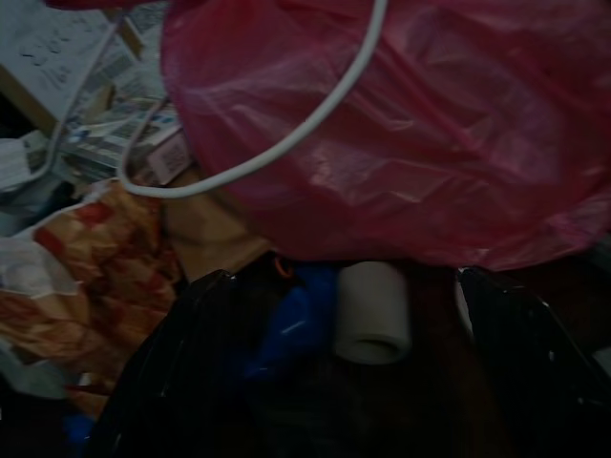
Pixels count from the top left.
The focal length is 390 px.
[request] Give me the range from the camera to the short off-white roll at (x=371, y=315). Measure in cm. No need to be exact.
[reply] 16 centimetres
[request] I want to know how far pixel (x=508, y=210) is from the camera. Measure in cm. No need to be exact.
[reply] 15 centimetres
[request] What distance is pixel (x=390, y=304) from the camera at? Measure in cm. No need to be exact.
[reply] 16 centimetres
